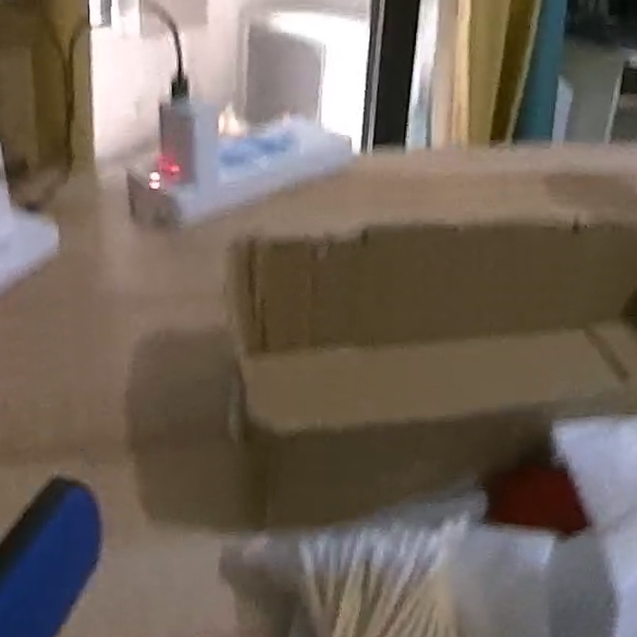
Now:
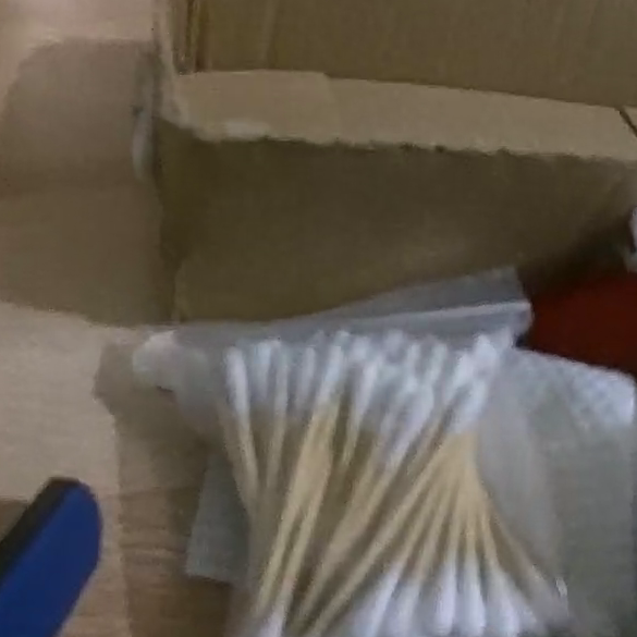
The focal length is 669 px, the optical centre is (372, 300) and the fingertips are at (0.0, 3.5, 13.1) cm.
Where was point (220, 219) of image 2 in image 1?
[290, 471]
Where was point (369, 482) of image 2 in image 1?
[381, 608]
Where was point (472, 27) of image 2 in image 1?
[456, 296]
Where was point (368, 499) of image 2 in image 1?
[381, 617]
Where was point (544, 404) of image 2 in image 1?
[493, 556]
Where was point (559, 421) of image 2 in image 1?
[502, 565]
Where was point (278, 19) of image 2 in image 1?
[314, 311]
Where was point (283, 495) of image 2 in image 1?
[335, 622]
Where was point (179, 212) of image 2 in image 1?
[264, 467]
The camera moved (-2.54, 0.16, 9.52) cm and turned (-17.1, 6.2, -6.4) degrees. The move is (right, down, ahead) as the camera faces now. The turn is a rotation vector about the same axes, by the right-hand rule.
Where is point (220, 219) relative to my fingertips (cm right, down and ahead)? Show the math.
Match in image 1: (290, 471)
Lens distortion: too large to triangulate
Depth ≈ 13.0 cm
Right of the camera = (x - centre x) · depth / focal length = (220 - 372) · 13.0 / 669 = -3.0 cm
Down from the camera = (y - centre y) · depth / focal length = (219 - 300) · 13.0 / 669 = -1.6 cm
From the fingertips = (right, down, depth) - fingertips = (-3.0, -1.6, 13.0) - (0.0, 3.5, 13.1) = (-3.0, -5.1, -0.1) cm
Between the fingers? no
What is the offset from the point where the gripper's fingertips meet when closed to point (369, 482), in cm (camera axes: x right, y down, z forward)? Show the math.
Match in image 1: (381, 608)
Lens distortion: too large to triangulate
Depth ≈ 11.1 cm
Right of the camera = (x - centre x) · depth / focal length = (369 - 372) · 11.1 / 669 = 0.0 cm
Down from the camera = (y - centre y) · depth / focal length = (482 - 300) · 11.1 / 669 = 3.0 cm
From the fingertips = (right, down, depth) - fingertips = (0.0, 3.0, 11.1) - (0.0, 3.5, 13.1) = (0.0, -0.5, -2.0) cm
Between the fingers? yes
